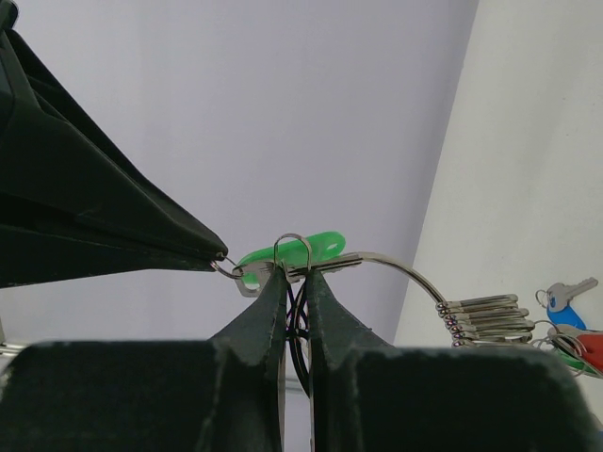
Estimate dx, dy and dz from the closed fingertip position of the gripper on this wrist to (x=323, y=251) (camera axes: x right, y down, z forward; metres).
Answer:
(0.009, -0.009, 0.000)

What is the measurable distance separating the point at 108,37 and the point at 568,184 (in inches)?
29.11

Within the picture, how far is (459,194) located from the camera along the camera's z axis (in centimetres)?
55.9

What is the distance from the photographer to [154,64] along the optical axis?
0.667 metres

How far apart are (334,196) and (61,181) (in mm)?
656

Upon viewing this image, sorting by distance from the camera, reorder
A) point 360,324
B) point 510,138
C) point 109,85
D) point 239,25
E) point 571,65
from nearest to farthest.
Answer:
point 360,324, point 571,65, point 510,138, point 239,25, point 109,85

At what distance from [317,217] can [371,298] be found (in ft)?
0.730

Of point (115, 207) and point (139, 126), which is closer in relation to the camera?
point (115, 207)

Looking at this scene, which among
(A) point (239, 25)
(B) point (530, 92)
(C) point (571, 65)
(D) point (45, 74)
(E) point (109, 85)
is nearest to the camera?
(D) point (45, 74)

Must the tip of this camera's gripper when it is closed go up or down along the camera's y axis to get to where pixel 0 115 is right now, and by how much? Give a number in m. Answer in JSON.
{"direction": "up", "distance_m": 0.043}

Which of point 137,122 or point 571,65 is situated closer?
point 571,65

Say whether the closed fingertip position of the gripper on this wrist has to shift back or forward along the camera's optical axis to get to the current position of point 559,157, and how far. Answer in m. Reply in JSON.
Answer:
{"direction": "forward", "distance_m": 0.193}

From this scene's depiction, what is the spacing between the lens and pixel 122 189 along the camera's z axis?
0.342 feet

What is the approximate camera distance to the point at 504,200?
428 mm

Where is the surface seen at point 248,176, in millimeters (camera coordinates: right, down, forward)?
(-106, -105, 731)

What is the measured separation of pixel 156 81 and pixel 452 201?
0.564 m

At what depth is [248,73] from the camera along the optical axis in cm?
66.1

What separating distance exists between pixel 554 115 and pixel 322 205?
443 mm

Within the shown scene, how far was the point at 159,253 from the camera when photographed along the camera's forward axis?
0.406 feet

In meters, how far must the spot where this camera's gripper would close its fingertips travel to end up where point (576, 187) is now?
0.294

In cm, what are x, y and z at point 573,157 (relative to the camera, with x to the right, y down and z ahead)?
(24.0, -6.4, 32.2)

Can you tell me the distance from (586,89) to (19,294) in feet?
3.683

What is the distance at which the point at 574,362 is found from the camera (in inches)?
11.20

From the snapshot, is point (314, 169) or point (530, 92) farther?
point (314, 169)

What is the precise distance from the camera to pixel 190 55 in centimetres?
65.7

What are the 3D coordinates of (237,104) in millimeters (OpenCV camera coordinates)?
(-118, -231, 682)

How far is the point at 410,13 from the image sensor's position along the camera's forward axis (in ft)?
1.997
